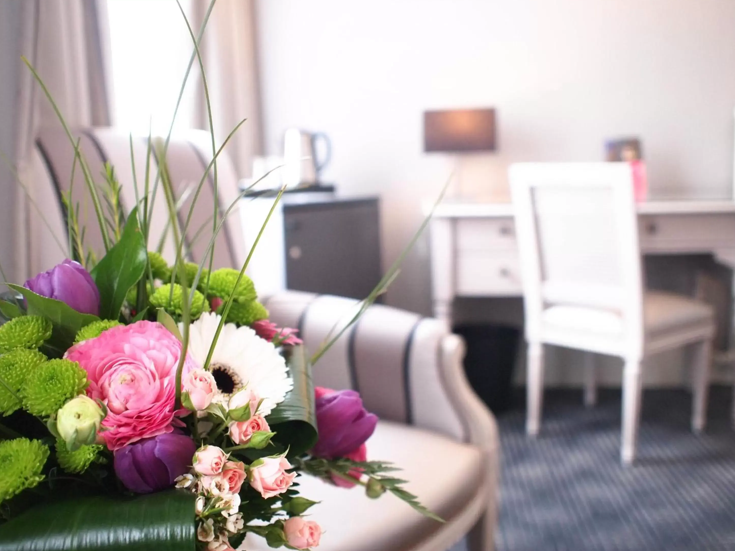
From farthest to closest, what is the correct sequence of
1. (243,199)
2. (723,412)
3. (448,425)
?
(723,412) > (243,199) > (448,425)

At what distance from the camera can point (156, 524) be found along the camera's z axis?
344 millimetres

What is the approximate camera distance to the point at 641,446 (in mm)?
1933

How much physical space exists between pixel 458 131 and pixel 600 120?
0.53 metres

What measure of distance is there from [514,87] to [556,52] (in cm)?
18

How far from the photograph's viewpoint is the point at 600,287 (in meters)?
1.80

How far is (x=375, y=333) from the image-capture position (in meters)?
1.01

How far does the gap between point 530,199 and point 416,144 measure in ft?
2.24

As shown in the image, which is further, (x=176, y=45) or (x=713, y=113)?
(x=713, y=113)

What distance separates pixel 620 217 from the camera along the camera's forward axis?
168 centimetres

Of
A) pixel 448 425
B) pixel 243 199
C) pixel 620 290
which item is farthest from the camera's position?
pixel 620 290

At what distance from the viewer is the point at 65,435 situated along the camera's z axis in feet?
1.10

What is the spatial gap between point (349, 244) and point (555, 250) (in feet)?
1.98

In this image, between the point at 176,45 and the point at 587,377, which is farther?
the point at 587,377

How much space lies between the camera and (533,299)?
76.3 inches

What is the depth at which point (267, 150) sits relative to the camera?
2.45 metres

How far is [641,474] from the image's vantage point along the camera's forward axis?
1753mm

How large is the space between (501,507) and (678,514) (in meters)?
0.41

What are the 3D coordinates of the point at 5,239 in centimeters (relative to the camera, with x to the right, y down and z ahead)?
(-65, -6, 117)

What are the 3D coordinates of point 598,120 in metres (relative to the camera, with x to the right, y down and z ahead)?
(0.82, -0.55, 2.32)

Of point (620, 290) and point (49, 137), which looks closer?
point (49, 137)

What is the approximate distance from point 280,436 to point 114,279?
16 cm

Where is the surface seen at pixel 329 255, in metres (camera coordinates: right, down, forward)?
(-0.11, -0.06, 1.86)
